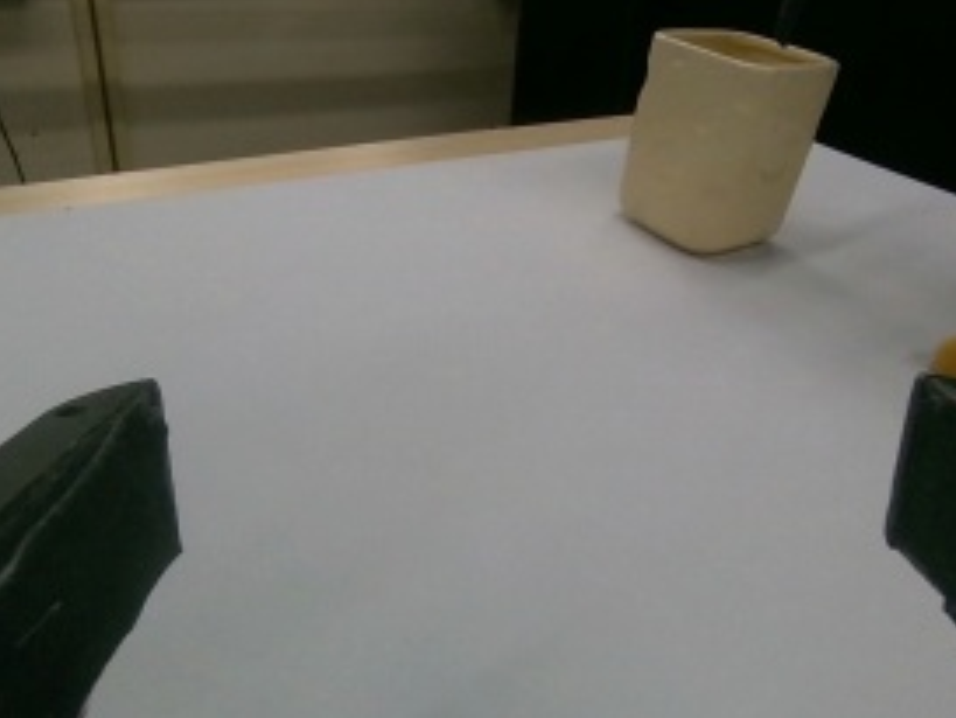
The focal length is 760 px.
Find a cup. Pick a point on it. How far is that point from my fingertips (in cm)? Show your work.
Where the fingertips would meet: at (520, 408), depth: about 11.4 cm
Cup: at (737, 89), depth: about 38.7 cm
Ahead = object depth - fingertip depth = 38.7 - 11.4 = 27.3 cm
Right of the fingertips: about 13.4 cm
Down from the fingertips: about -14.5 cm
Straight-line distance = sqrt(ahead^2 + right^2 + down^2) = sqrt(27.3^2 + 13.4^2 + (-14.5)^2) = 33.7 cm
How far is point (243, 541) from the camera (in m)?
0.23
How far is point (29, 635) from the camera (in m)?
0.06
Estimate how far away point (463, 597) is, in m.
0.22
